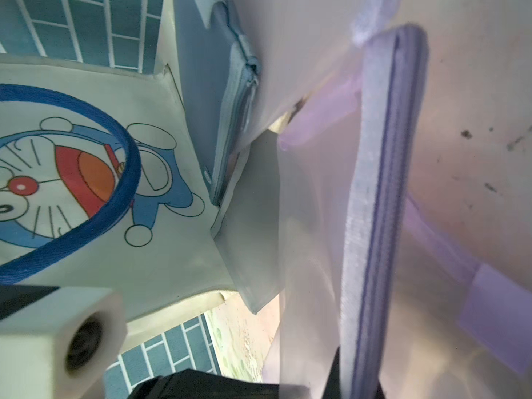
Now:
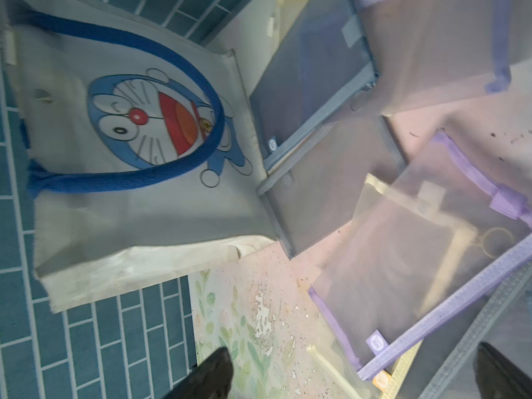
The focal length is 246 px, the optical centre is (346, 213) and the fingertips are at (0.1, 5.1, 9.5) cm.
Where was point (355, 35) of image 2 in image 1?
[206, 7]
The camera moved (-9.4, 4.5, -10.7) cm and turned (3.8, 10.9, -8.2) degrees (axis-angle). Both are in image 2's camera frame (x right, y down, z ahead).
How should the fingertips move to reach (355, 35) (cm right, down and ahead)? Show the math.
In image 1: (206, 7)
Lens distortion: small
With the camera's turn undone = (206, 7) rotated by (-3.8, -10.9, 8.2) degrees = (181, -11)
Parallax in x = 181 - 355 = -174 px
Pixels from centre = 181 - 346 = -165 px
Depth = (focal length · move right - pixels from centre · move ahead) / parallax = (246 · (-9.4) - (-165) · (-10.7)) / (-174) = (-2312.4 - 1765.5) / (-174) = -4077.9 / (-174) = 23.4 cm
Right of the camera ≈ 0.9 cm
Down from the camera ≈ -15.9 cm
From the fingertips = (right, down, depth) - fingertips = (0.9, -15.9, 23.4) - (0.1, 5.1, 9.5) = (0.8, -21.0, 13.9) cm
If I closed now, would that point be between the fingertips? no
